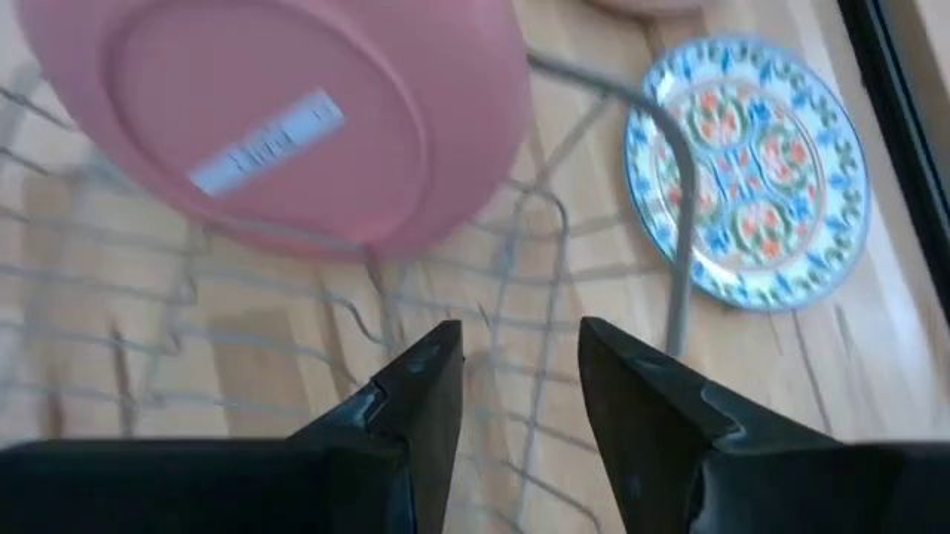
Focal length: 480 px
Horizontally in the photo, is the path from the white label to the patterned plate at (757, 110) to the right or to the left?
Right.
What depth direction, closer to the camera or farther from it, takes the patterned plate at (757, 110) to the white label?
Closer.
